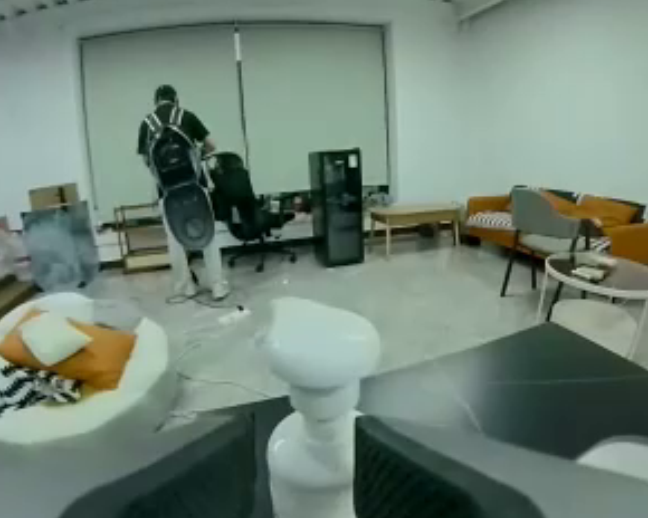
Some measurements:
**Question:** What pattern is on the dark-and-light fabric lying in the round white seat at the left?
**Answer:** It has a black and white zigzag-like pattern.

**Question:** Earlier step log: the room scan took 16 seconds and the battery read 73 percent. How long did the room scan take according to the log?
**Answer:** 16 seconds

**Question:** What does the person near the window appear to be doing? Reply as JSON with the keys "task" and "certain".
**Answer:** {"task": "standing by an office chair, facing the window, while wearing a backpack-like device", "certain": false}

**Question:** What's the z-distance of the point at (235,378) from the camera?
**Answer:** 1.70 m

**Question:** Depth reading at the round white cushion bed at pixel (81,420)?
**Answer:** 0.95 m

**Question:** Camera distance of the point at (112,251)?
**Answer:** 3.31 m

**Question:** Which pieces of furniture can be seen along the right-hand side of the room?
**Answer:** Sofa, grey chair, round table, wooden bench

